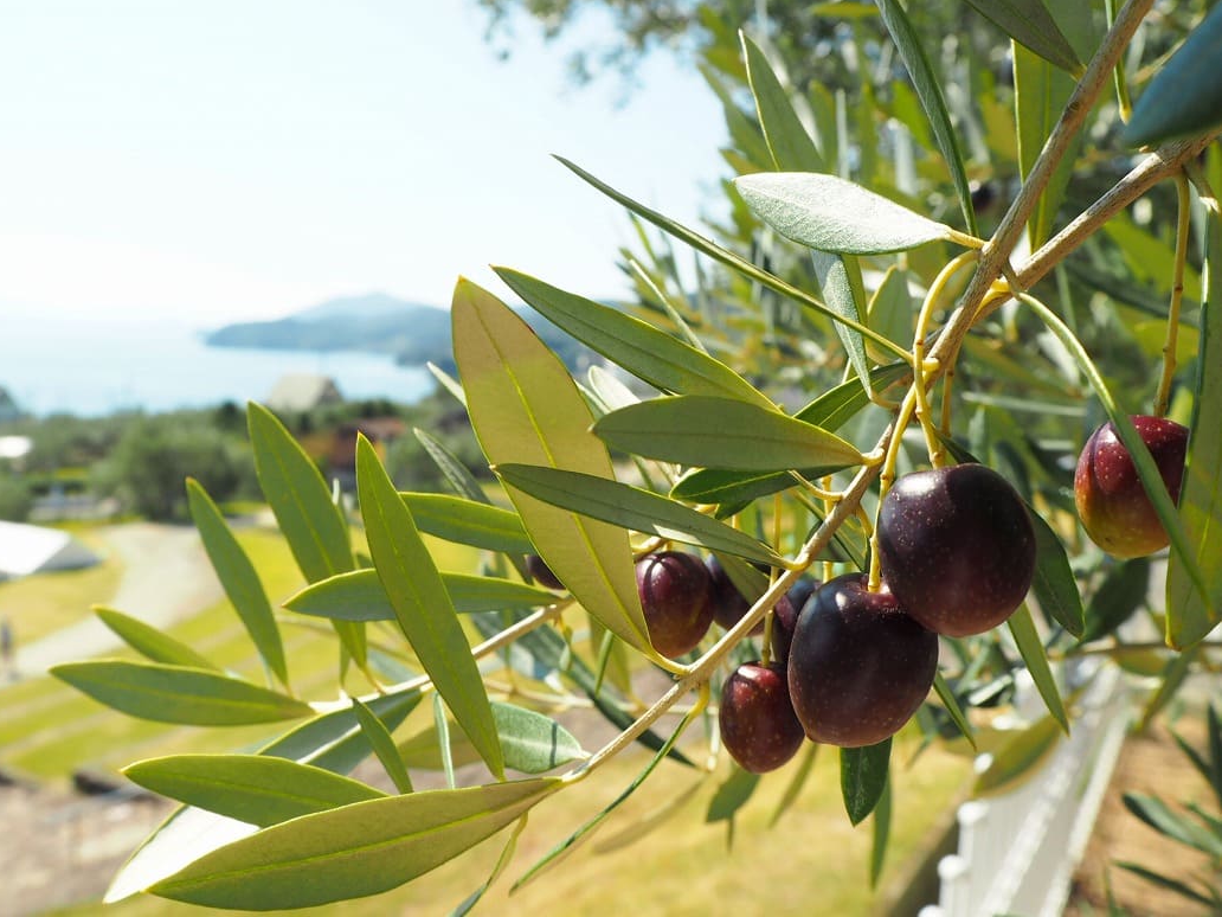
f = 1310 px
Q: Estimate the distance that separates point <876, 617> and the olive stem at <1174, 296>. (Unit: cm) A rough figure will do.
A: 6
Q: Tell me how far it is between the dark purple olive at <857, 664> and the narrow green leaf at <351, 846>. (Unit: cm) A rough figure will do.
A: 7
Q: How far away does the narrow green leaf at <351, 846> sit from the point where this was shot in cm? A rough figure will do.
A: 15
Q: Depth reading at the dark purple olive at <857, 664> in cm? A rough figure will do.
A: 17
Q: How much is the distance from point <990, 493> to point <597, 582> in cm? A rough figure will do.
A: 5
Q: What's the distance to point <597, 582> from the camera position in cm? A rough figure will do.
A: 17
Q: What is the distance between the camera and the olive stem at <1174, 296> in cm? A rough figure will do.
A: 18
